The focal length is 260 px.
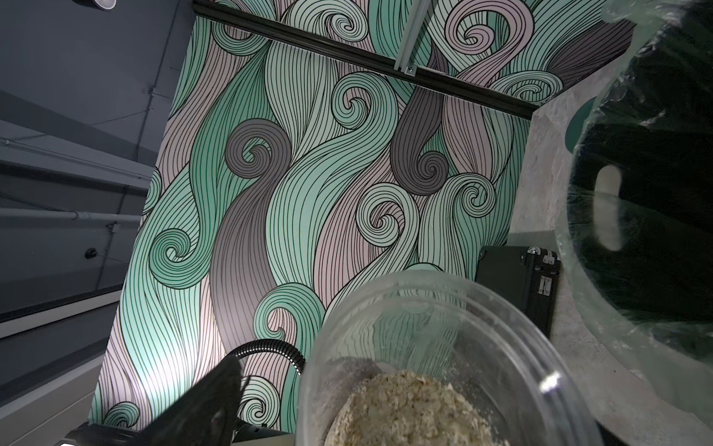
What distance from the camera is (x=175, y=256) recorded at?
2.274ft

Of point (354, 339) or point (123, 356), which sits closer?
point (354, 339)

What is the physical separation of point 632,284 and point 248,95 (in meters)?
0.79

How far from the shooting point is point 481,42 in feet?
1.86

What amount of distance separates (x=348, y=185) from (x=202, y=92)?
44.5 cm

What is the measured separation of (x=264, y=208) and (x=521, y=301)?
62.3cm

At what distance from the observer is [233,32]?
698 mm

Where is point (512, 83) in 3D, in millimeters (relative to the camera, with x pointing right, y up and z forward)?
(398, 331, 646)

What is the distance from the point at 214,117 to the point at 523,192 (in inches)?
32.47

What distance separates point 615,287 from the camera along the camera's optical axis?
163mm

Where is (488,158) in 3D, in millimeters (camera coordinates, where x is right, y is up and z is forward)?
(377, 171, 726)

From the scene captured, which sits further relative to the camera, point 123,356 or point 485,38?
point 123,356

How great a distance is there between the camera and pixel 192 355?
69.3 centimetres

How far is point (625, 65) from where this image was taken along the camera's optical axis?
18.3 centimetres

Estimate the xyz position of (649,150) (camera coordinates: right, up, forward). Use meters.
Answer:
(0.228, 0.053, 0.195)

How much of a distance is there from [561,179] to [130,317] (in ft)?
3.48

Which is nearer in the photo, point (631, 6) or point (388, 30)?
point (631, 6)

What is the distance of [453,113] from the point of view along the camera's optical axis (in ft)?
2.38

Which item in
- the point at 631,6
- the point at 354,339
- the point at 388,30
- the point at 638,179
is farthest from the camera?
the point at 388,30

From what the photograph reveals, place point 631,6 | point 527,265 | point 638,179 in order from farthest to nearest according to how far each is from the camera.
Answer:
point 527,265 > point 638,179 > point 631,6

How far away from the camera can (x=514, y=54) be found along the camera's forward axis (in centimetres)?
56.8

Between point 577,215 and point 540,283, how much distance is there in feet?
1.16

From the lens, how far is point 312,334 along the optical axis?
27.67 inches
